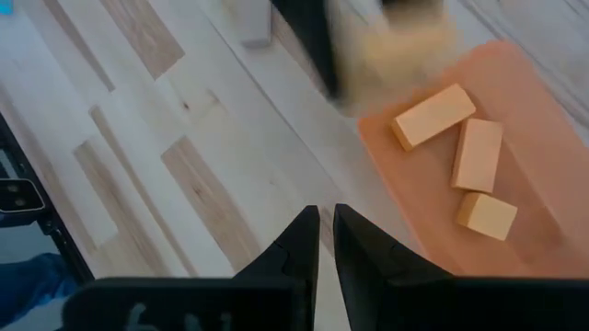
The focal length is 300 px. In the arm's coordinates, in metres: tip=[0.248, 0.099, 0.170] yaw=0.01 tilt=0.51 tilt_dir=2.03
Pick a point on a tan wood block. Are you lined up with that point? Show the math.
Tan wood block: at (481, 132)
Going straight down, the gripper lands at: (354, 205)
Gap right in the picture ≈ 0.112 m
Gap up in the picture ≈ 0.064 m
Picture right, in the arm's axes = (cos(yaw), sin(yaw)) = (cos(0.01), sin(0.01)) = (1.000, 0.010)
Picture up, in the arm's axes = (-sin(yaw), cos(yaw)) = (-0.010, 1.000)
Move = gap right * picture right + gap up * picture up = 0.112 * (1.000, 0.010) + 0.064 * (-0.010, 1.000) = (0.111, 0.065) m
Target = tip + move = (0.248, 0.099) + (0.111, 0.065) = (0.359, 0.164) m
Length of the move = sqrt(0.111^2 + 0.065^2) = 0.129 m
Lined up (within 0.02 m)? 0.129 >= 0.02, so no
